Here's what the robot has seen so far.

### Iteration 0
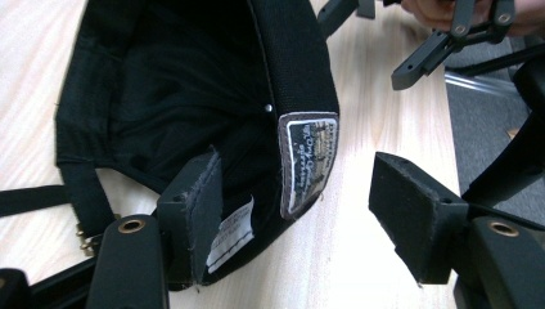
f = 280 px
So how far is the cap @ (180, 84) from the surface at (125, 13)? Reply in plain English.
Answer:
Roughly 0.071 m.
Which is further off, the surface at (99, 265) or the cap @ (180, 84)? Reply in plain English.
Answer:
The cap @ (180, 84), by depth.
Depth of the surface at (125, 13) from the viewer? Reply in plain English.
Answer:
About 0.221 m.
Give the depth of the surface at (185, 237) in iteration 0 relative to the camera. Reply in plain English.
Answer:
Its depth is about 0.069 m.

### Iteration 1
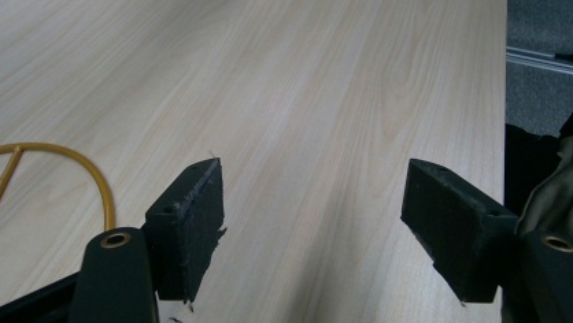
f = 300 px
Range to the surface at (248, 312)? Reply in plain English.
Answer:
The depth is 0.144 m.
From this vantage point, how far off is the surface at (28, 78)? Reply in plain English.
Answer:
I'd say 0.241 m.
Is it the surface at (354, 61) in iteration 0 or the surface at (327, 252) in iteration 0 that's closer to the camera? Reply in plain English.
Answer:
The surface at (327, 252) in iteration 0, it seems.
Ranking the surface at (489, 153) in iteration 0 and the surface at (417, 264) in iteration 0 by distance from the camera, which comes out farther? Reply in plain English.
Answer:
I'd go with the surface at (489, 153) in iteration 0.
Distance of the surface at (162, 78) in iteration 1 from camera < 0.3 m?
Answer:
Yep
